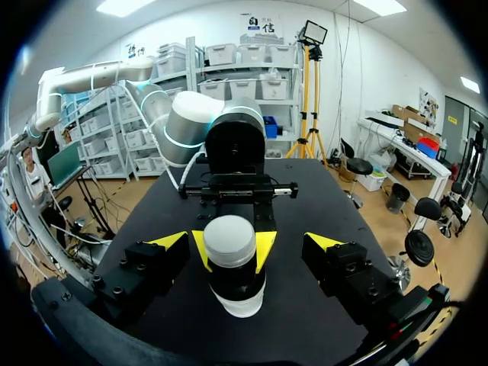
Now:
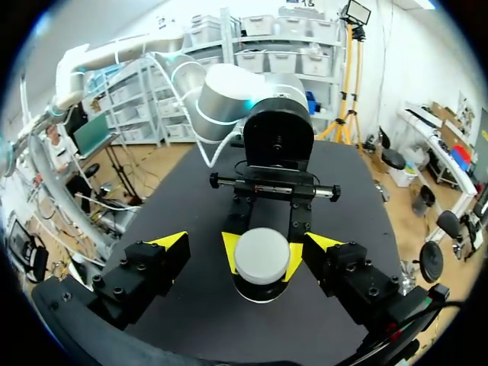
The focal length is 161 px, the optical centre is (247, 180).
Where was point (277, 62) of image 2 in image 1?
[238, 90]
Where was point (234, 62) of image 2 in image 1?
[197, 91]
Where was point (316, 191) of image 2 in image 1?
[274, 189]
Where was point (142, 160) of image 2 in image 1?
[112, 195]
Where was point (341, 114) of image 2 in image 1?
[302, 134]
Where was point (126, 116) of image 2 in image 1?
[96, 148]
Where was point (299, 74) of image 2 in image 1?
[259, 100]
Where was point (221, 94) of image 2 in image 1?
[186, 118]
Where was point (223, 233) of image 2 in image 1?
[193, 232]
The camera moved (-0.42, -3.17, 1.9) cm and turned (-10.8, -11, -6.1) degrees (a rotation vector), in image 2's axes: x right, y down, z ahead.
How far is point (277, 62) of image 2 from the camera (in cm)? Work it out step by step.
In image 1: (238, 90)
Lens distortion: too large to triangulate
Depth ~ 124.7 cm
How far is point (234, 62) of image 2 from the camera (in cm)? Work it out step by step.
In image 1: (197, 91)
Lens distortion: too large to triangulate
Depth ~ 136.5 cm
